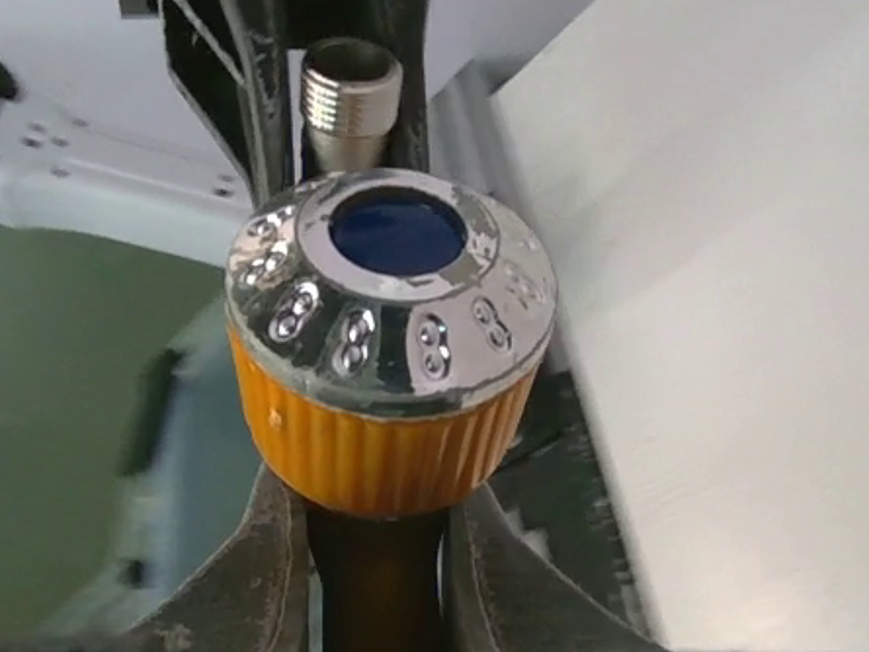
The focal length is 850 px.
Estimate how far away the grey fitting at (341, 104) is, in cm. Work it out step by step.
True size ≈ 1.9 cm
Opposite edges: (301, 104), (399, 104)
Size in pixels = 399 - 301 = 98 px
Distance from the camera = focal length * true size / size in pixels = 850 * 1.9 / 98 = 16.5 cm
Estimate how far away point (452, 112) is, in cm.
73.8
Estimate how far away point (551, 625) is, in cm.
7.9
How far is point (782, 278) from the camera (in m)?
0.43
